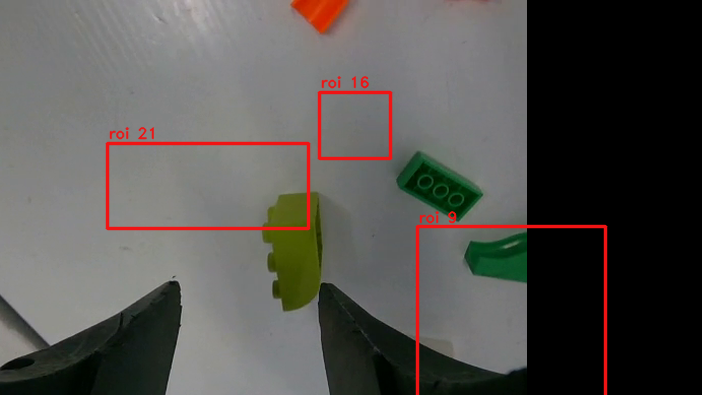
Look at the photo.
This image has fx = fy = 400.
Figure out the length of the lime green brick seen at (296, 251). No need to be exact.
About 5 cm
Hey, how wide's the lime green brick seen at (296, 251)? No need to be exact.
About 2 cm
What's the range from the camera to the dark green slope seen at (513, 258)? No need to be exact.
About 18 cm
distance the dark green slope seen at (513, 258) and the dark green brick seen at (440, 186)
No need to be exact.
About 5 cm
